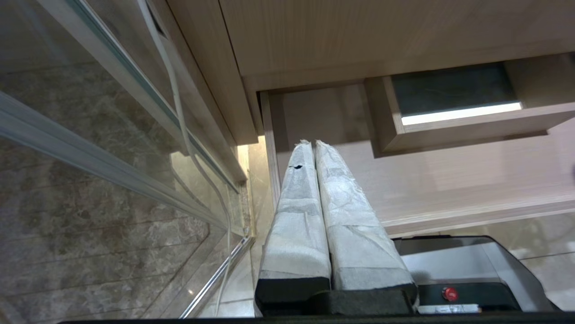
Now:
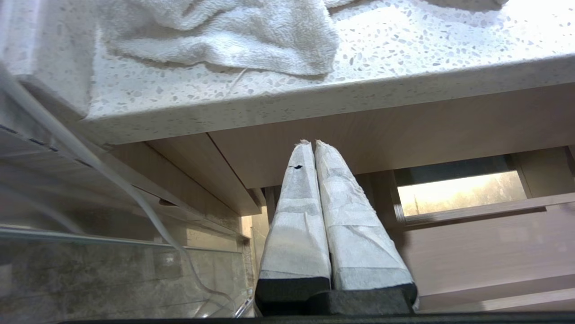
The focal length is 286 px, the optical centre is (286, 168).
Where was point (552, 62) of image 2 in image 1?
out of view
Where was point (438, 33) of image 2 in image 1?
out of view
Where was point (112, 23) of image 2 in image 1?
out of view
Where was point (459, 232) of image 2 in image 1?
[461, 154]
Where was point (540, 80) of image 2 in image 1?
out of view
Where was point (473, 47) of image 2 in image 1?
out of view
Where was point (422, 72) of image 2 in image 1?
out of view
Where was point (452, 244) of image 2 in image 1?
[454, 166]
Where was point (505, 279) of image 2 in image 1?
[509, 198]
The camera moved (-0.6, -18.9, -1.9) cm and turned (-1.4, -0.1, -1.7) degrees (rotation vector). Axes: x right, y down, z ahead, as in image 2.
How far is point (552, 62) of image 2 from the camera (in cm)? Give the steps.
In image 1: out of view, so can't triangulate
Depth ≈ 16.4 cm
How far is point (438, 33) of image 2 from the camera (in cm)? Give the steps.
In image 1: out of view, so can't triangulate
Depth ≈ 16.6 cm
